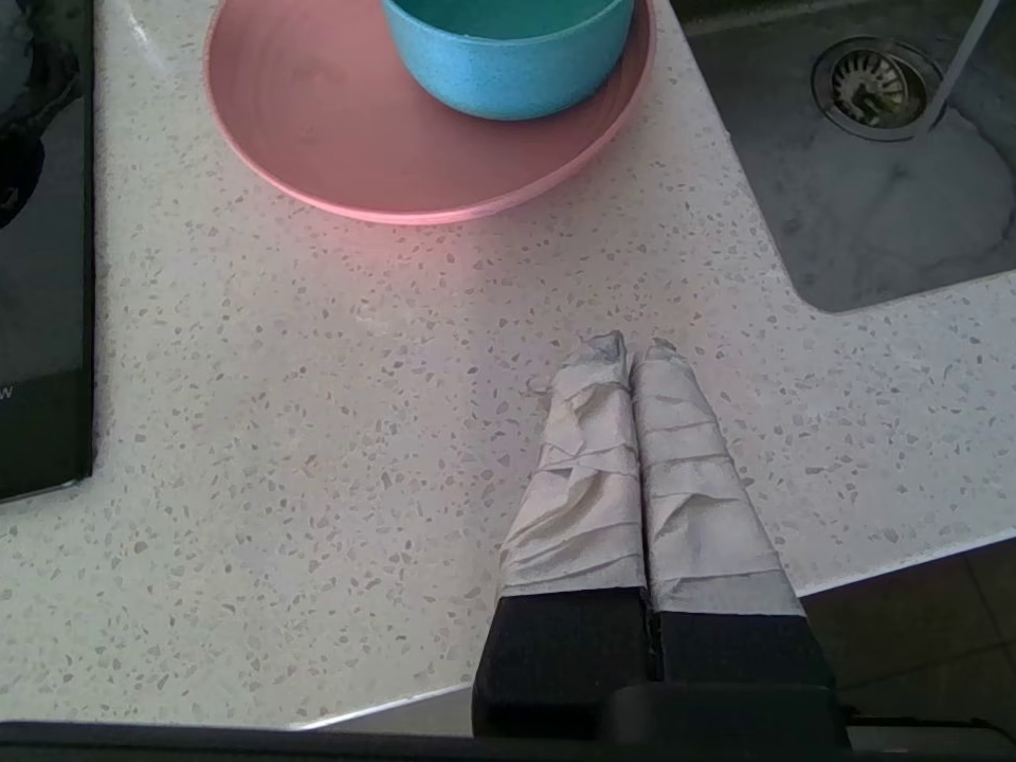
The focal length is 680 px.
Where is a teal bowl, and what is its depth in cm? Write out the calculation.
Position in the image: (510, 62)
Edges: (402, 60), (618, 60)
Size in the image = 618 - 402 = 216 px
True size ≈ 9.2 cm
Depth = focal length · true size / size in the image = 680 · 9.2 / 216 = 29.0 cm
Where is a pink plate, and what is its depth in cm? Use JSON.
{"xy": [352, 138], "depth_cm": 31.1}
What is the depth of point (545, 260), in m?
0.30
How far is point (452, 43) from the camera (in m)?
0.26
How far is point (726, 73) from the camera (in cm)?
32.9
